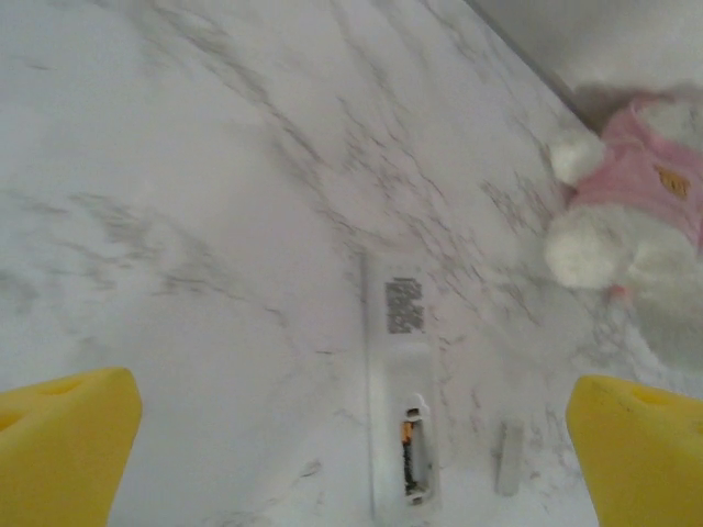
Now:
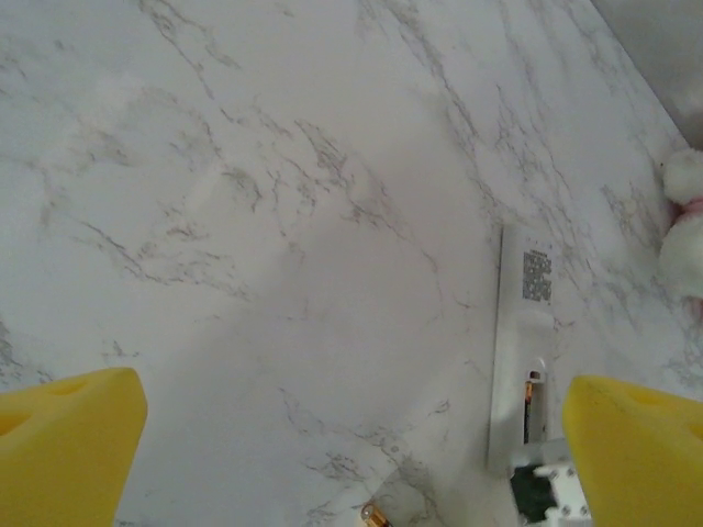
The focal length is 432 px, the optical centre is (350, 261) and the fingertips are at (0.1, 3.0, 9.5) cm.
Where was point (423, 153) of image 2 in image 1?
[252, 195]
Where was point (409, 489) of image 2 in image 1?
out of view
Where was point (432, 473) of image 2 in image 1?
out of view
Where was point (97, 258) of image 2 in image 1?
out of view
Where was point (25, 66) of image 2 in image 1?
out of view
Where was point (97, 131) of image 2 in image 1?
out of view
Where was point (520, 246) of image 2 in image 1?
[380, 277]
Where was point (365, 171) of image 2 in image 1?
[177, 234]
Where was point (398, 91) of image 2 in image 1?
[209, 132]
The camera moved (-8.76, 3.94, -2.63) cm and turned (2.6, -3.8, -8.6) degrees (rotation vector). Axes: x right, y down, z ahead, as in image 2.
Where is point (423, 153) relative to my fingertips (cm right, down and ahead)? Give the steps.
Same point in image 1: (252, 195)
Lens distortion: small
Corrected for the turn = (252, 195) rotated by (-2.6, 3.8, 8.6) degrees = (291, 204)
Disparity in x = 291 − 423 = -132 px
Pixels from centre = 291 − 350 = -59 px
Depth = (focal length × move right − pixels from centre × move ahead) / disparity = (432 × (-8.76) − (-59) × (-2.63)) / (-132) = (-3784.32 − 155.17) / (-132) = -3939.49 / (-132) = 29.8 cm
Right of the camera = (x − centre x) × depth / focal length = (423 − 350) × 29.8 / 432 = 5.0 cm
Down from the camera = (y − centre y) × depth / focal length = (153 − 261) × 29.8 / 432 = -7.5 cm
Offset = (right, down, depth) − fingertips = (5.0, -7.5, 29.8) − (0.1, 3.0, 9.5) = (4.9, -10.5, 20.3) cm
Between the fingers? no
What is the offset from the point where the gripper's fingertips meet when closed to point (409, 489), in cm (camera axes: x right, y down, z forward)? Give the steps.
Same point in image 1: out of view, so can't triangulate
Depth by eye ≈ 26.6 cm
Right of the camera ≈ 3.7 cm
Down from the camera ≈ 14.2 cm
Offset = (right, down, depth) − fingertips = (3.7, 14.2, 26.6) − (0.1, 3.0, 9.5) = (3.6, 11.2, 17.1) cm
Between the fingers? no
